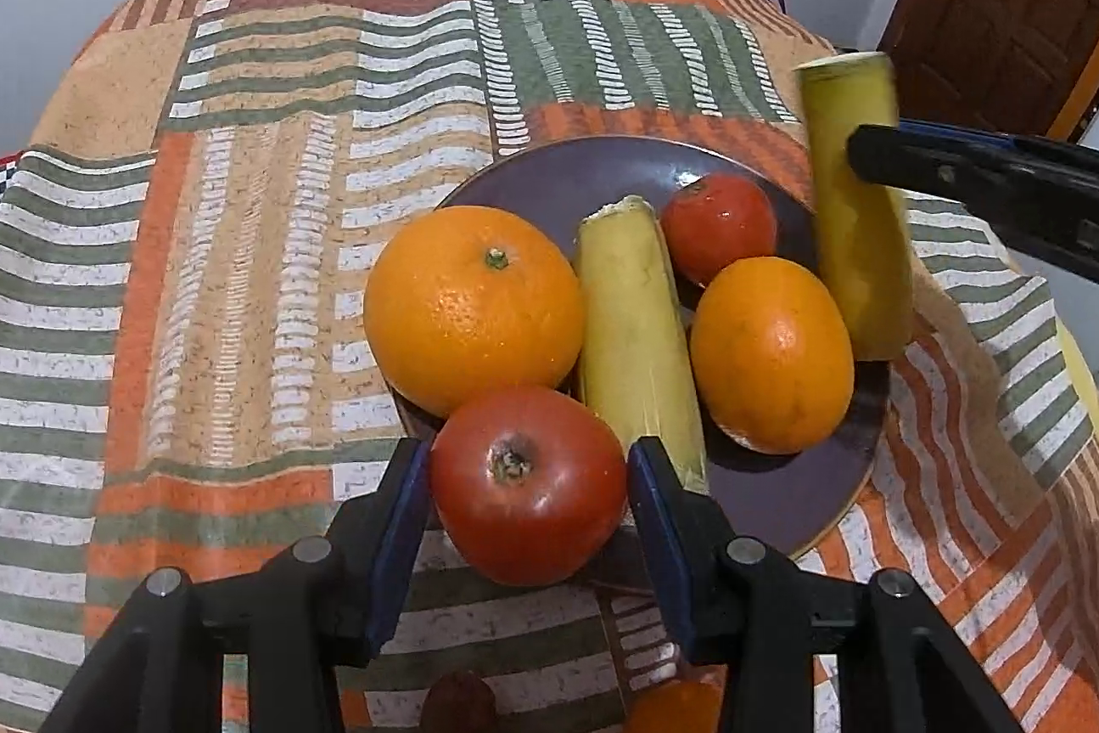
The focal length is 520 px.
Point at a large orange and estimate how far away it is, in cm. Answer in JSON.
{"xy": [473, 304], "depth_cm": 13.5}
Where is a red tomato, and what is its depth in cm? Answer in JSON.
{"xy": [528, 483], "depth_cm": 10.4}
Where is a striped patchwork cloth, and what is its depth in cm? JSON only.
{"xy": [193, 245], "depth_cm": 20.4}
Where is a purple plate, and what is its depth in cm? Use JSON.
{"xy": [557, 177], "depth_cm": 22.0}
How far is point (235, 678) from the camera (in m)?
0.114
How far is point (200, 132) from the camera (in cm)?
23.2
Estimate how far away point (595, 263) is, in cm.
17.5
